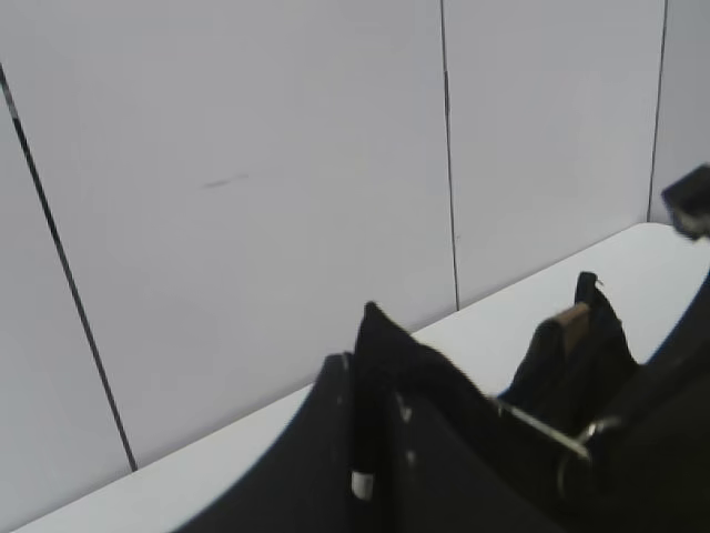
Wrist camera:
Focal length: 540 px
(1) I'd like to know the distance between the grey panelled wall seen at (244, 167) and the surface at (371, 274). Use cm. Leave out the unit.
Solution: 20.3
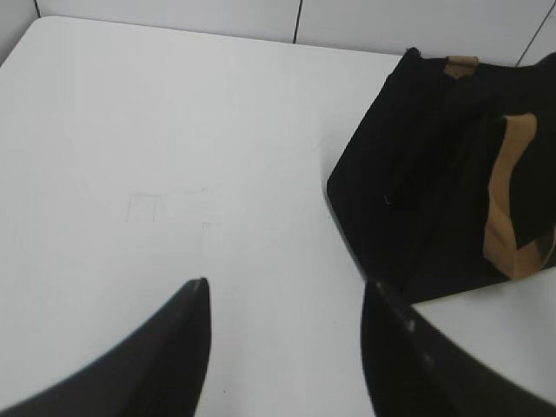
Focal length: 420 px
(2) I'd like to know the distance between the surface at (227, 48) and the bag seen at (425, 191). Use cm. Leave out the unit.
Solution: 45.2
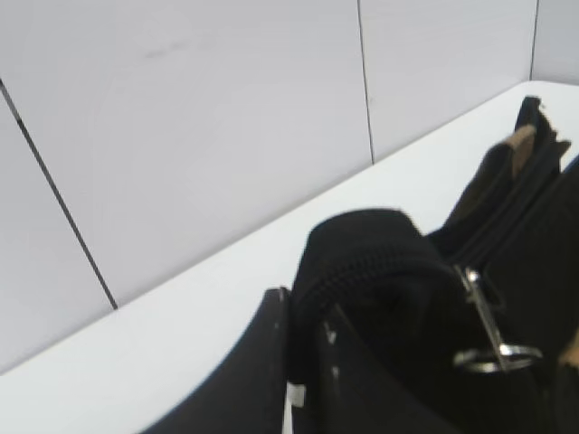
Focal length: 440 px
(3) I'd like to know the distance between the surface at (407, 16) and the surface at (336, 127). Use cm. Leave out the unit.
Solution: 19.0
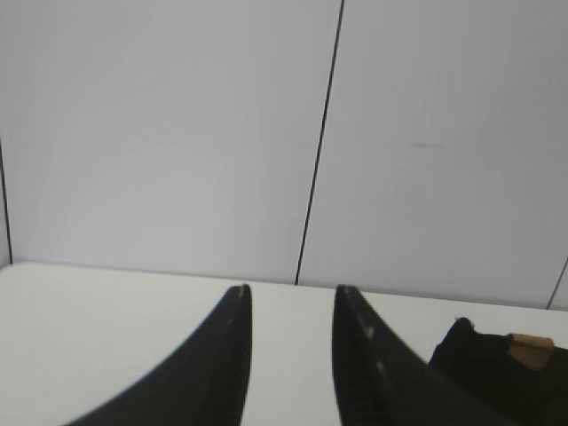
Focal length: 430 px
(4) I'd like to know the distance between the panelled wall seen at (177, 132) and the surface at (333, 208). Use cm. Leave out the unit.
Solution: 23.8
